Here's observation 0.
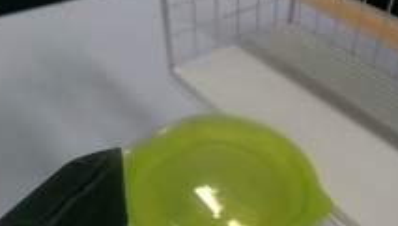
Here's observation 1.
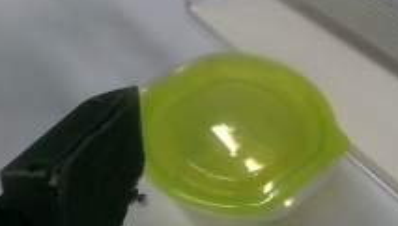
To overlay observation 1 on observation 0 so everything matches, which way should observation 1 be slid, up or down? down
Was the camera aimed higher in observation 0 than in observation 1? yes
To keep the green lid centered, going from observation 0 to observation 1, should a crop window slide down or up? up
